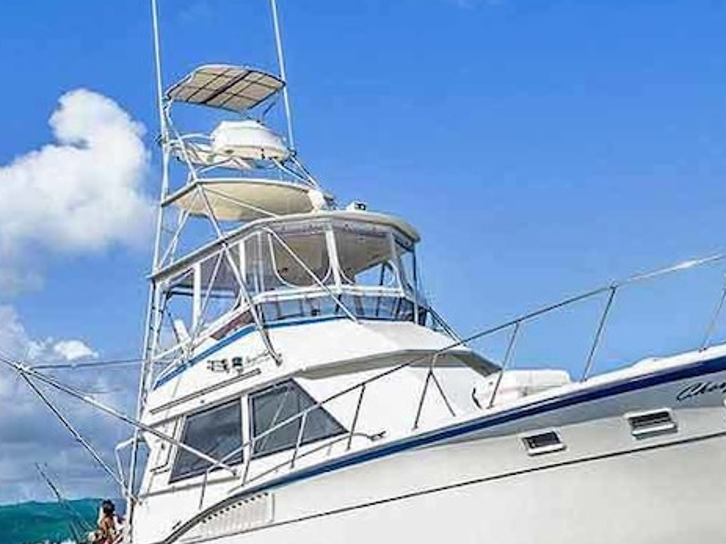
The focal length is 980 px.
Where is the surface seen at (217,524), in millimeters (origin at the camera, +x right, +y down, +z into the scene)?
(-1682, 2923, 11340)

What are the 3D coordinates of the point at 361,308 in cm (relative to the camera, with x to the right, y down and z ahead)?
(-2, 51, 1366)

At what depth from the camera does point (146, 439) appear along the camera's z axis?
562 inches

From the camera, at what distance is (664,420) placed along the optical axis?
864 cm

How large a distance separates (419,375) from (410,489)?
247 cm

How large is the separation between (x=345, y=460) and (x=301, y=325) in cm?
340

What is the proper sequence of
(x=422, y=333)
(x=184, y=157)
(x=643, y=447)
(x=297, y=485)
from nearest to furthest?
1. (x=643, y=447)
2. (x=297, y=485)
3. (x=422, y=333)
4. (x=184, y=157)

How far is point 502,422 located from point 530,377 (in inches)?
37.4

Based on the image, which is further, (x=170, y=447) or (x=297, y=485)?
(x=170, y=447)

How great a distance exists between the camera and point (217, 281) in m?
15.6

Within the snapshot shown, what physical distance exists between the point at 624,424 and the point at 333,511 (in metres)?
3.18

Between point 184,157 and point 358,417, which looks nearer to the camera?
point 358,417

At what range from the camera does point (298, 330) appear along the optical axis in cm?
1294

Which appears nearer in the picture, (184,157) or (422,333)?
(422,333)

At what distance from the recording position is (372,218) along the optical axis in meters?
14.3

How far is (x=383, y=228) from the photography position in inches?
572

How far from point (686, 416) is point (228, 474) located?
19.7 feet

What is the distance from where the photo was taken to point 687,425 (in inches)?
339

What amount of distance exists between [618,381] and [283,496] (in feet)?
12.9

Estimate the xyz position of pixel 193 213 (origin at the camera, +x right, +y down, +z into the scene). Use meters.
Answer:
(-2.78, -0.95, 16.10)

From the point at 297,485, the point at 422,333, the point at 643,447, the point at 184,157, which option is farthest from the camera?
the point at 184,157

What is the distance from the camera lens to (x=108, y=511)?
15.9m

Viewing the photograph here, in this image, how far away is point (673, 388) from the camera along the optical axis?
8577 mm
